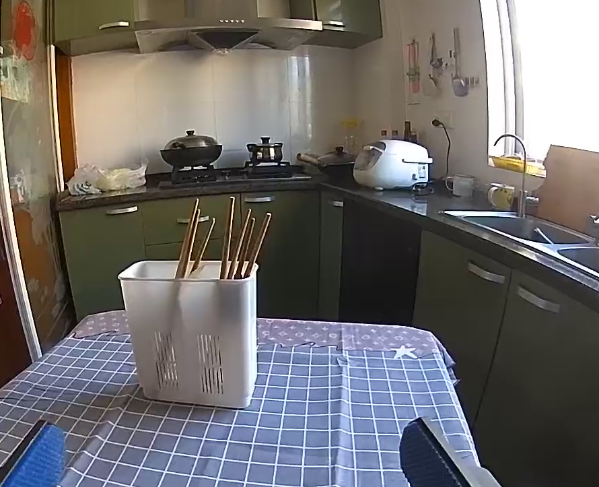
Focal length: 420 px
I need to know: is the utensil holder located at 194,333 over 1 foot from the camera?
Yes.

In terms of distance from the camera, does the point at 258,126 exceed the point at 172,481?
Yes.

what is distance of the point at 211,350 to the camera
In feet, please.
1.4 feet.

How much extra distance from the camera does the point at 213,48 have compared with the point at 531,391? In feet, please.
4.3 feet.

